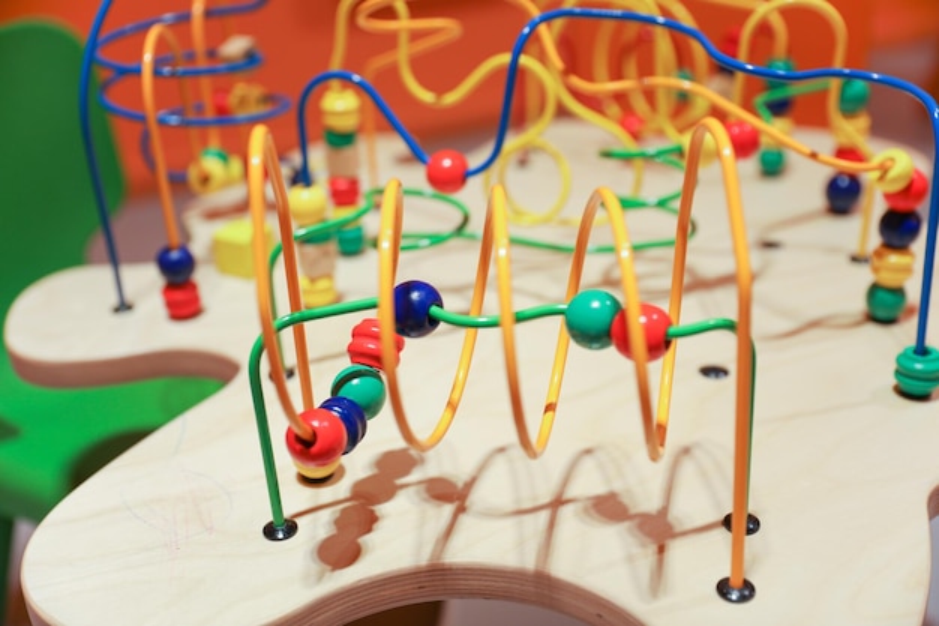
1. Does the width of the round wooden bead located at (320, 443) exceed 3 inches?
no
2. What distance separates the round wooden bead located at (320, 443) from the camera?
approximately 27.8 inches
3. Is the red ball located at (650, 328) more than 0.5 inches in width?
yes
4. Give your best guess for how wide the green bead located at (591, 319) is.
approximately 1.1 inches
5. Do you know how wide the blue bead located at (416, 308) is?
approximately 1.1 inches
